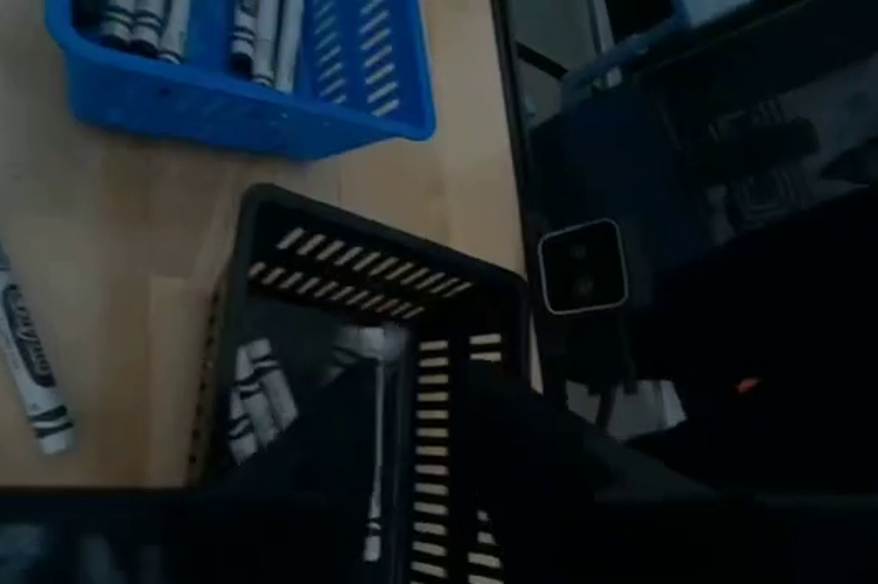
**Question:** If you were moving the grey-white crayon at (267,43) instead, would you move it right or left, as the camera sees it, to put it dead centre?
**Answer:** Right.

**Question:** Suppose the grey-white crayon and a cup placed at the exact middle of the image trade positions. Which way does the grey-white crayon travel, left or right?
**Answer:** Right.

